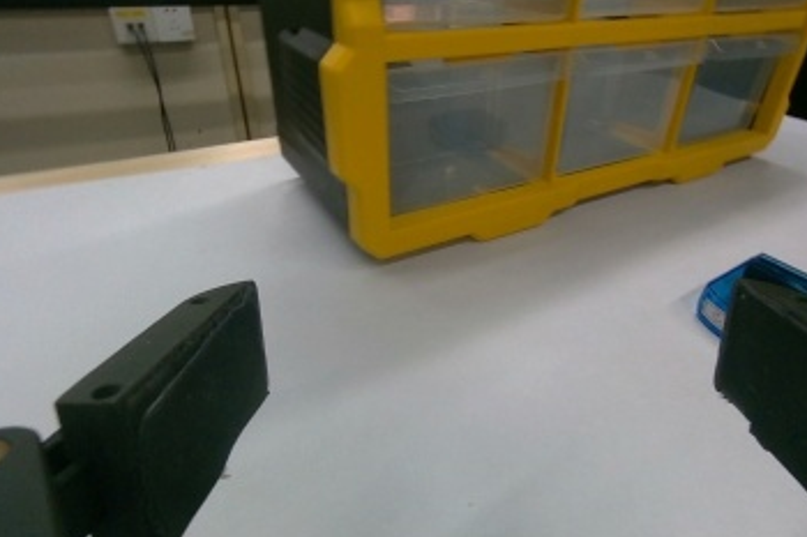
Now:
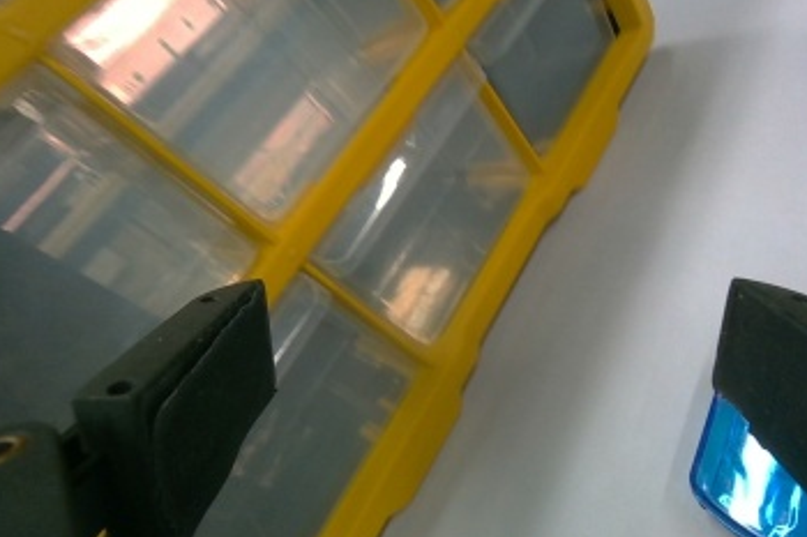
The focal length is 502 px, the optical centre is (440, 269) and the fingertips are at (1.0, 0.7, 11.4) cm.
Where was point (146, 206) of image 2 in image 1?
out of view
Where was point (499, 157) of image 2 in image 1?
[648, 126]
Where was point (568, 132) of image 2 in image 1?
[692, 148]
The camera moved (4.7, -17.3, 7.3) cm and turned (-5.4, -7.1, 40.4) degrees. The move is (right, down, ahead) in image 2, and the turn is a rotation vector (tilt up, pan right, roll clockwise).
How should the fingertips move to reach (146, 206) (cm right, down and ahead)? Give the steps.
Same point in image 1: out of view, so can't triangulate
Estimated depth ≈ 15.7 cm
Right of the camera = (x − centre x) × depth ÷ focal length = (146 − 440) × 15.7 ÷ 502 = -9.2 cm
Down from the camera = (y − centre y) × depth ÷ focal length = (206 − 269) × 15.7 ÷ 502 = -2.0 cm
From the fingertips = (right, down, depth) − fingertips = (-9.2, -2.0, 15.7) − (1.0, 0.7, 11.4) = (-10.2, -2.7, 4.3) cm
Is that point where the fingertips would close? no
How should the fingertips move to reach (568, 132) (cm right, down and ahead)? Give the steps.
Same point in image 1: (692, 148)
Lens distortion: small
With the camera's turn undone = (692, 148) rotated by (5.4, 7.1, -40.4) degrees = (608, -82)
Shift in y = -82 − 132 = -214 px
Pixels from centre = -82 − 269 = -351 px
Depth = (focal length × move down − pixels from centre × move ahead) ÷ shift = (502 × (-17.3) − (-351) × 7.3) ÷ (-214) = (-8684.6 − (-2562.3)) ÷ (-214) = -6122.3 ÷ (-214) = 28.6 cm
Right of the camera = (x − centre x) × depth ÷ focal length = (568 − 440) × 28.6 ÷ 502 = 7.3 cm
Down from the camera = (y − centre y) × depth ÷ focal length = (132 − 269) × 28.6 ÷ 502 = -7.8 cm
From the fingertips = (right, down, depth) − fingertips = (7.3, -7.8, 28.6) − (1.0, 0.7, 11.4) = (6.3, -8.5, 17.2) cm
Is that point where the fingertips would close? no
